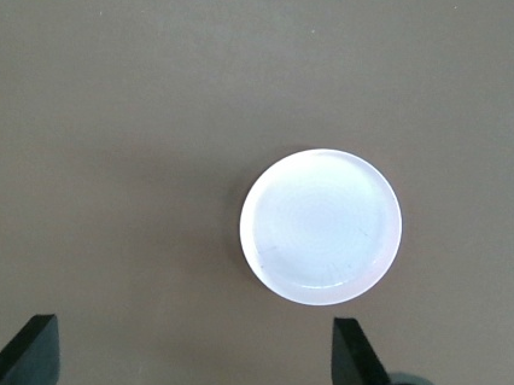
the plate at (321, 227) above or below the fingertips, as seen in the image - Above.
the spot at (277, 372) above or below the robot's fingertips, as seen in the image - Below.
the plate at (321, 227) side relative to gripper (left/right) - Right.
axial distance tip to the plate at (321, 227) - 15 inches.
